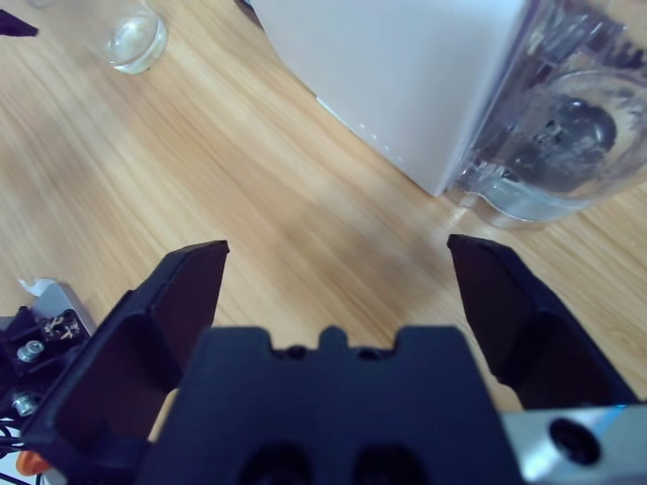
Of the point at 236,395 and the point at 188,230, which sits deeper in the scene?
point at 188,230
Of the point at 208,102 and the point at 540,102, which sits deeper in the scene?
point at 208,102
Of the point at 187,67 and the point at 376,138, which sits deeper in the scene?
point at 187,67
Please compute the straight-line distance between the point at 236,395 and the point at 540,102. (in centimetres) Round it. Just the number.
12
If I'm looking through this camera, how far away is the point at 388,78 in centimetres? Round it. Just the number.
13
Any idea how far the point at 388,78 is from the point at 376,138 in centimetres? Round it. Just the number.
7
